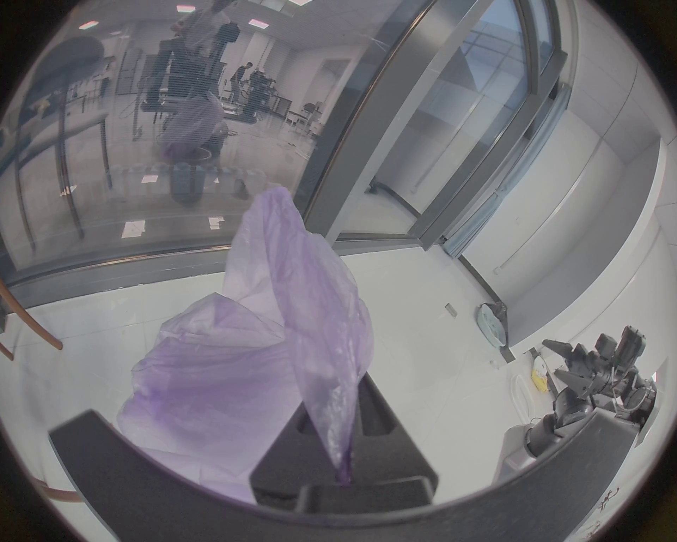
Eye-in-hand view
Prompt: How much extra distance from the camera does the point at 494,240 have compared with the point at 427,423?
Response: 133.8 centimetres

Prompt: When you look at this picture and think about how far things are from the camera, which would you say is nearer, the point at 471,231 or the point at 178,278?
Response: The point at 178,278

Prompt: In this picture, how far from the camera is the point at 418,421?
Response: 53.9 centimetres

Prompt: From the camera's point of view, is the point at 208,262 more than 39 centimetres away? Answer yes or no.
Response: Yes

Prompt: Tell me the distance between the point at 471,231 and the point at 418,421.
Response: 211.5 centimetres

